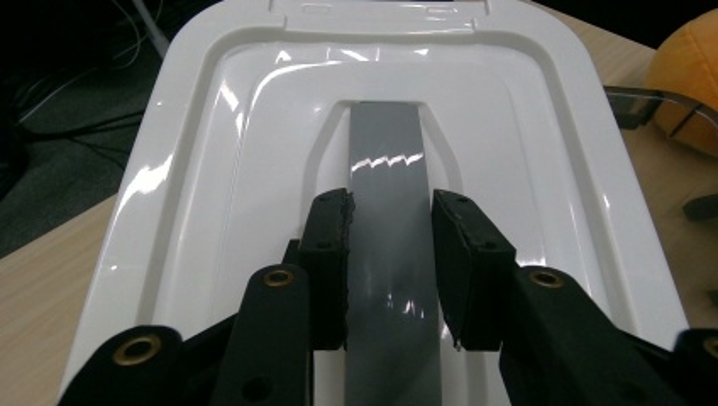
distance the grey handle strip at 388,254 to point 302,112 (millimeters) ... 95
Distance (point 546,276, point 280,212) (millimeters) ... 104
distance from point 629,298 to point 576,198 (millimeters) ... 47
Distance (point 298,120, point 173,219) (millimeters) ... 69
